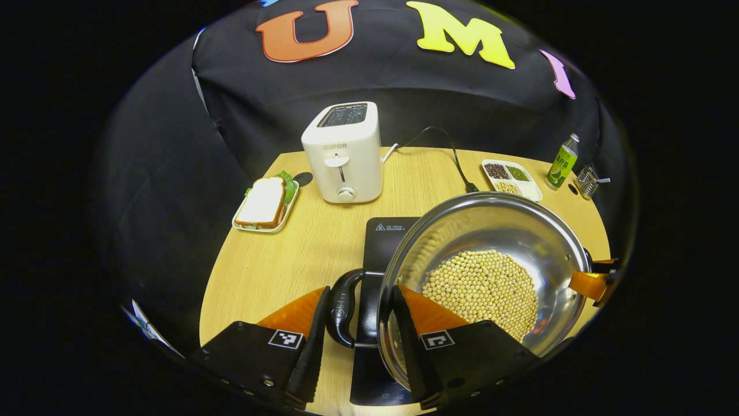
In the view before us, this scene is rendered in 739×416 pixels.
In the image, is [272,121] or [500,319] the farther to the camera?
[272,121]

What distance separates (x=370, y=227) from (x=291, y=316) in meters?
0.18

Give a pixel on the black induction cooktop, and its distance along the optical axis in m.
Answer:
(384, 231), 0.247 m

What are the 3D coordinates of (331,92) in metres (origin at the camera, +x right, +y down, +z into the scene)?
(-0.098, -0.361, 0.394)

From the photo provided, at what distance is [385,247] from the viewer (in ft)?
0.76

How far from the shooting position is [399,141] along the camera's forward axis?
51.5 cm

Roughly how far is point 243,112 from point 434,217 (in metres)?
0.63

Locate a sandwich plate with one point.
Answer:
[265, 205]

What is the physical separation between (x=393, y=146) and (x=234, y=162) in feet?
1.82

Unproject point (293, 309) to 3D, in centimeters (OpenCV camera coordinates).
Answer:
(-4.9, 7.3, 9.8)

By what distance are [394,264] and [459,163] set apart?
37.3 centimetres

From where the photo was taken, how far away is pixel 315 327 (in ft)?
0.27

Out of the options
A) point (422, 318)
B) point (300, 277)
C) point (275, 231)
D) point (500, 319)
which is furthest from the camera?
point (275, 231)

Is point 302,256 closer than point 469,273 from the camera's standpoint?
No

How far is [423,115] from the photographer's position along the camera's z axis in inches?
17.50

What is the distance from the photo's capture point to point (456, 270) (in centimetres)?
19.1

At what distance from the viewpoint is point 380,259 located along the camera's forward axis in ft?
0.72

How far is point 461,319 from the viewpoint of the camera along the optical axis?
8.1cm

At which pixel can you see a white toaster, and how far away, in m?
(344, 153), 0.244 m

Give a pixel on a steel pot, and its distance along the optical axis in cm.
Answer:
(485, 225), 19.6 cm

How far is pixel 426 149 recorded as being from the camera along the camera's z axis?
0.46 meters
